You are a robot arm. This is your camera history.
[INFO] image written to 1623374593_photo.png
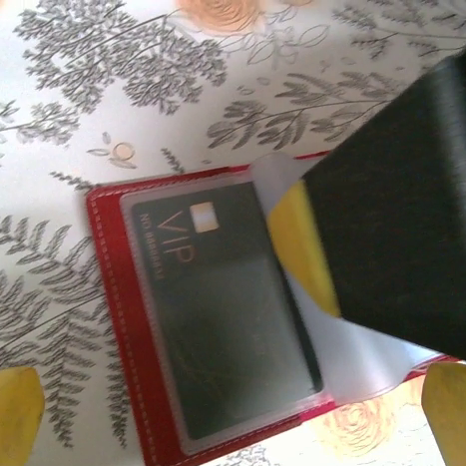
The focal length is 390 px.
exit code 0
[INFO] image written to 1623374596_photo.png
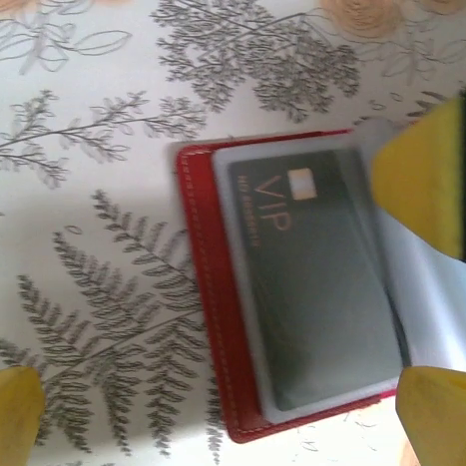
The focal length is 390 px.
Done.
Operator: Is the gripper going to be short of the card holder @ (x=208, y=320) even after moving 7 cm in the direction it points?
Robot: no
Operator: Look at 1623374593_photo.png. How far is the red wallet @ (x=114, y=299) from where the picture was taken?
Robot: 13.8 cm
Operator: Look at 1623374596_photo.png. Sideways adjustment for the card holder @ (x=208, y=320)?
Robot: left by 0.8 cm
